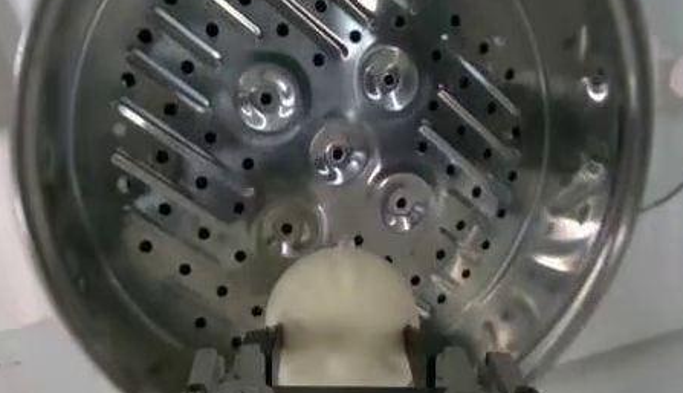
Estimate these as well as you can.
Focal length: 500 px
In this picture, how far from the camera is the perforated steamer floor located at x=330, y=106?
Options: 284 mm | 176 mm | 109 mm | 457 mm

284 mm

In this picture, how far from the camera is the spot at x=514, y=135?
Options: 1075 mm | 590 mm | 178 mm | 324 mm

324 mm

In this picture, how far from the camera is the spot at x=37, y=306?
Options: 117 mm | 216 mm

216 mm

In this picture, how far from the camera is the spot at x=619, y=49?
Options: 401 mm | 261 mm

261 mm

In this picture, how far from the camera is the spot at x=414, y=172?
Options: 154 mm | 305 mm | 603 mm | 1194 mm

305 mm

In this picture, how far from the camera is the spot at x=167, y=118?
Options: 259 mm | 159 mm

259 mm

